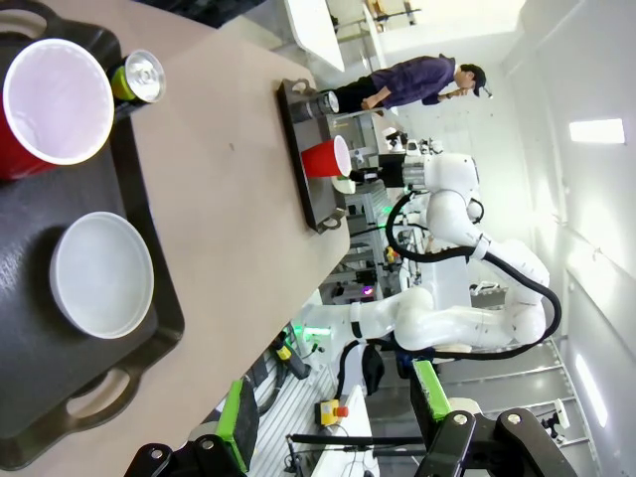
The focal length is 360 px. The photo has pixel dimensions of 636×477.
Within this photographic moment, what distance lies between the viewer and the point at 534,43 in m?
3.155

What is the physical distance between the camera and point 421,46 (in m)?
3.822

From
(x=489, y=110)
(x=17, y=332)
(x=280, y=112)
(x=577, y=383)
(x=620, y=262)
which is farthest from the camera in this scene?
(x=489, y=110)

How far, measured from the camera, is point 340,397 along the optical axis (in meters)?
1.378

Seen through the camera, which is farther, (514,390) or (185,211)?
(514,390)

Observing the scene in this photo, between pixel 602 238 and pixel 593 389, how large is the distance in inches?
61.76

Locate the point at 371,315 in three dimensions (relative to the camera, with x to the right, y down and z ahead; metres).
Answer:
(0.197, 0.223, 1.140)

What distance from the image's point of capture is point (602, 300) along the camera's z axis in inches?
104.31

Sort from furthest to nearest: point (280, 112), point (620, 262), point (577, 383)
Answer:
point (577, 383)
point (620, 262)
point (280, 112)

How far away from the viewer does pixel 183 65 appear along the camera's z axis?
549mm

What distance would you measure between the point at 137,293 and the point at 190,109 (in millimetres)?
353

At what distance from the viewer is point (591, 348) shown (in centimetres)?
284.2

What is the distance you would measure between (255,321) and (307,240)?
14.33 inches

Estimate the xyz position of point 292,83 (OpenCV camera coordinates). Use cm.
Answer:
(-4.8, -45.0, 93.1)

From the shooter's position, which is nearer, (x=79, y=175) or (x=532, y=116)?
(x=79, y=175)

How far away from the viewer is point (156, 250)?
41.0 centimetres

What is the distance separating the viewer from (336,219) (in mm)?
1138

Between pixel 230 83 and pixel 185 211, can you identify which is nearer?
pixel 185 211

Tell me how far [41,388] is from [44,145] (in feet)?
0.742

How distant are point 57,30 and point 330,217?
89.6 centimetres

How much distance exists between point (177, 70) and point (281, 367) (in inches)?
32.93

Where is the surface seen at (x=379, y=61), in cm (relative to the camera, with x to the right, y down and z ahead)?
(82.8, -222.3, 389.2)

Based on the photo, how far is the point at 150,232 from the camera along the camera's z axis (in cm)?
40.4
